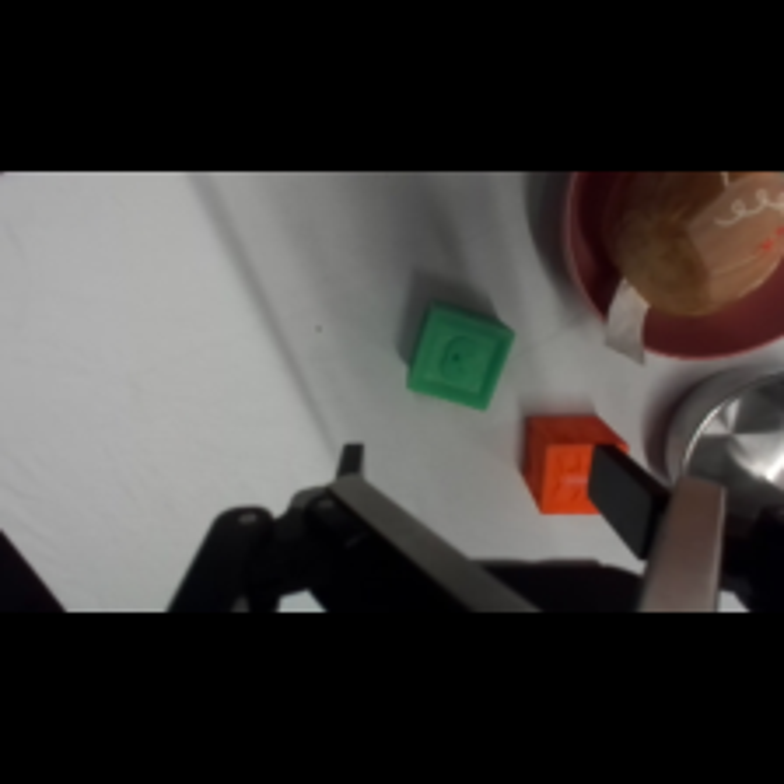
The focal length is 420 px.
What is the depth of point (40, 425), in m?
0.357
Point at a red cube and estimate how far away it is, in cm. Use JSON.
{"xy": [565, 460], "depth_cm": 29.2}
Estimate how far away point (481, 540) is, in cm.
37.4
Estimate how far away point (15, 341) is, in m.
0.336
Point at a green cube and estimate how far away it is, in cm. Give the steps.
Pixel: (460, 355)
Endpoints: (414, 343), (502, 368)
Size in pixels = √((502 − 414)² + (368 − 343)²) = 91 px
Real size ≈ 6.0 cm
Distance from the camera = focal length × real size / size in pixels = 420 × 6.0 / 91 = 27.7 cm
